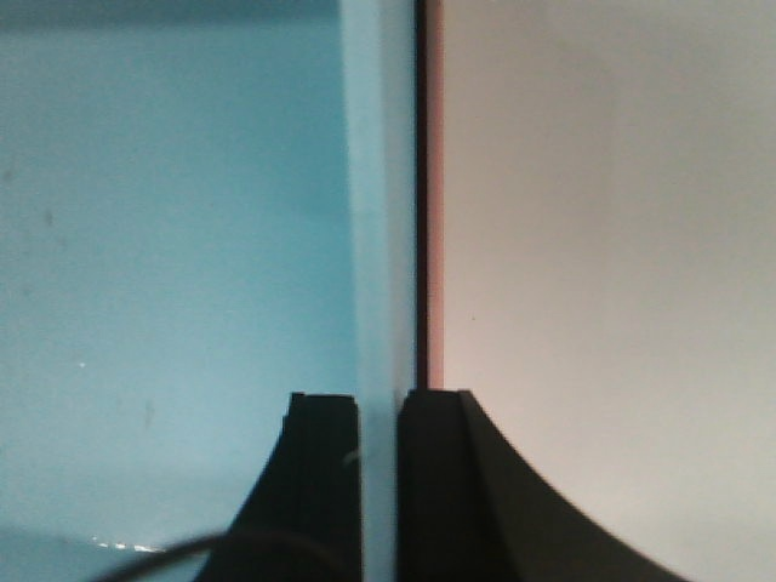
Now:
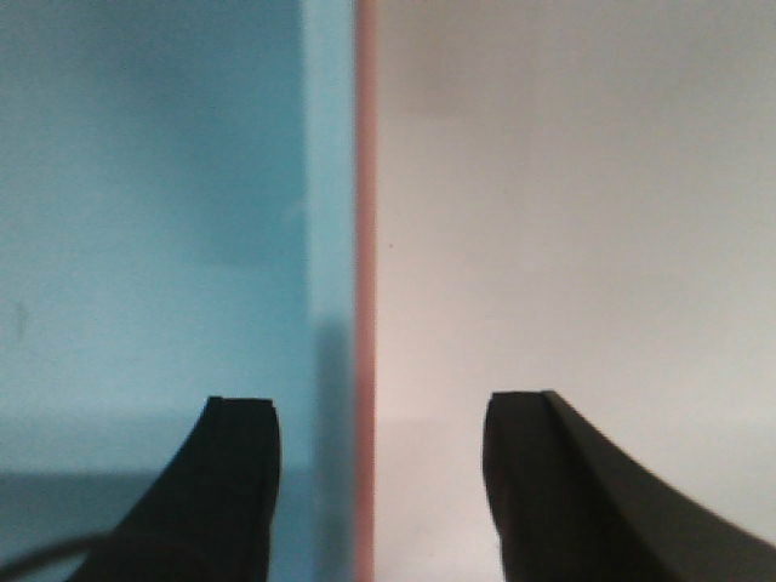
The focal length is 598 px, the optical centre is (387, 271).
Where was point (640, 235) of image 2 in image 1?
[682, 313]
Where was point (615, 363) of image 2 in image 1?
[666, 415]
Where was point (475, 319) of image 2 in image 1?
[549, 376]
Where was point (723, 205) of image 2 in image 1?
[750, 290]
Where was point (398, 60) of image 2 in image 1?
[487, 183]
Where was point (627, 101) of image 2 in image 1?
[665, 211]
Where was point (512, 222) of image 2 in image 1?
[576, 301]
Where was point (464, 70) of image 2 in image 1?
[537, 190]
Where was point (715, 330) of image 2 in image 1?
[751, 391]
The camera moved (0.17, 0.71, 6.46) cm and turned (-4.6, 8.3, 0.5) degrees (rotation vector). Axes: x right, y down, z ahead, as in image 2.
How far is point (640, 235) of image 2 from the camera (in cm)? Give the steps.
Same point in image 1: (682, 313)
Lens distortion: small
With the camera's turn undone = (682, 313) rotated by (4.6, -8.3, -0.5) degrees = (580, 262)
Disparity in x = 580 − 640 = -60 px
Pixels from centre = 580 − 387 = 193 px
Depth = (focal length × move right − pixels from centre × move ahead) ÷ disparity = (598 × 0.17 − 193 × 6.46) ÷ (-60) = (101.66 − 1246.78) ÷ (-60) = -1145.12 ÷ (-60) = 19.1 cm
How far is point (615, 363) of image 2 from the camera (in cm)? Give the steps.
Same point in image 1: (666, 415)
Lens distortion: small
With the camera's turn undone = (666, 415) rotated by (4.6, -8.3, -0.5) degrees = (564, 357)
Disparity in x = 564 − 615 = -51 px
Pixels from centre = 564 − 387 = 177 px
Depth = (focal length × move right − pixels from centre × move ahead) ÷ disparity = (598 × 0.17 − 177 × 6.46) ÷ (-51) = (101.66 − 1143.42) ÷ (-51) = -1041.76 ÷ (-51) = 20.4 cm
